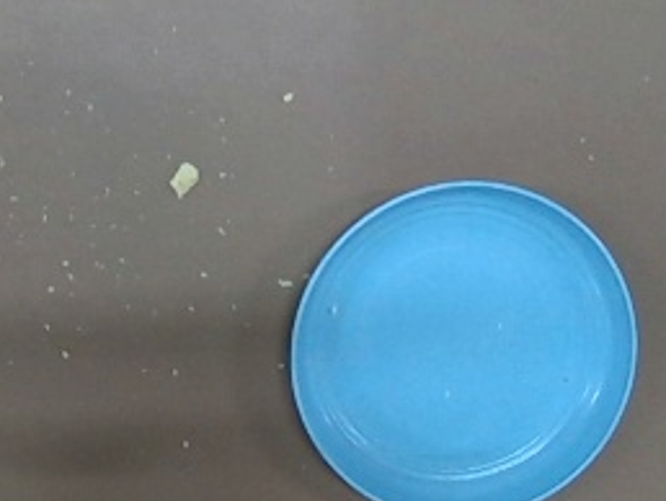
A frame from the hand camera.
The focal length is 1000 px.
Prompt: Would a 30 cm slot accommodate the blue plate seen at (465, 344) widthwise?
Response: yep

